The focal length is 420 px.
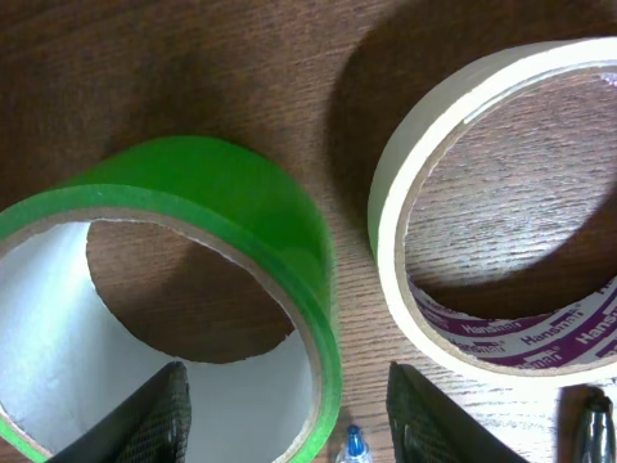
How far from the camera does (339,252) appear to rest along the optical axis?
133 millimetres

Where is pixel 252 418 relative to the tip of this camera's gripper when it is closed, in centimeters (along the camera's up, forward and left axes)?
(-2.1, 2.8, 1.2)

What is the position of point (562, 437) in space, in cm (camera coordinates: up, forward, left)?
(-7.8, 16.0, -9.6)

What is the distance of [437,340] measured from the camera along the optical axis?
4.55 inches

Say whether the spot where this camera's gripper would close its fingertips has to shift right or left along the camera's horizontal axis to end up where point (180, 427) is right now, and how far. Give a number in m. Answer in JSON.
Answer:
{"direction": "left", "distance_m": 0.023}

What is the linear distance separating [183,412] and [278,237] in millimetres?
44

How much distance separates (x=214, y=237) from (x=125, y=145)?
0.212 ft

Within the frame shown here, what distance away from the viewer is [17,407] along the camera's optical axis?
0.099m

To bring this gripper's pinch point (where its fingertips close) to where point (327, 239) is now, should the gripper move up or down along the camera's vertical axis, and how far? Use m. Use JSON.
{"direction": "up", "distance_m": 0.032}

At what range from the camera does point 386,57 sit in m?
0.110

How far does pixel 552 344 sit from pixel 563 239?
31 mm

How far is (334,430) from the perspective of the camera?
163 millimetres

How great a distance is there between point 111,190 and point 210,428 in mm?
84

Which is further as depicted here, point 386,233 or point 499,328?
point 499,328

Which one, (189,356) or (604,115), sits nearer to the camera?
(604,115)

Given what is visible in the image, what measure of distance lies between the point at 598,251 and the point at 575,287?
0.013 meters

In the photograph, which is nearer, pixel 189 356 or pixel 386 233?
pixel 386 233

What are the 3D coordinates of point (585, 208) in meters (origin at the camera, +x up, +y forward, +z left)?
(0.007, 0.125, -0.081)

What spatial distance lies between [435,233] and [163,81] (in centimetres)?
9.1

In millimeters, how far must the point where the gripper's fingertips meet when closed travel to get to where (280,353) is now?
50

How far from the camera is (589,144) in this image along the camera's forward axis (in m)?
0.118

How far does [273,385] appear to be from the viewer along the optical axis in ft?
0.439

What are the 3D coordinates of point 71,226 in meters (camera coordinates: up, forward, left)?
(0.001, 0.118, 0.069)

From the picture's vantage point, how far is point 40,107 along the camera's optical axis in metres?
0.118

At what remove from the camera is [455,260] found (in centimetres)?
13.3
